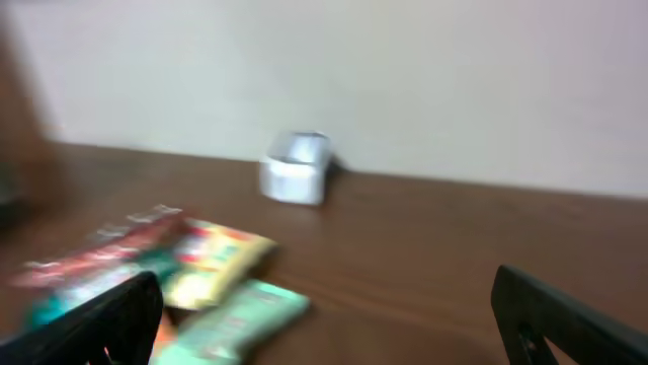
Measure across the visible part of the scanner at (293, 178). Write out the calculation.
Physical size ≈ 12.4 cm
Edges: (290, 203), (299, 132)
Size in the image = √((299 − 290)² + (203 − 132)²) = 72 px
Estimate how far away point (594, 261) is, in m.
0.373
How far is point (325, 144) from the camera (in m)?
0.535
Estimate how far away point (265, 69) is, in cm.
59.6
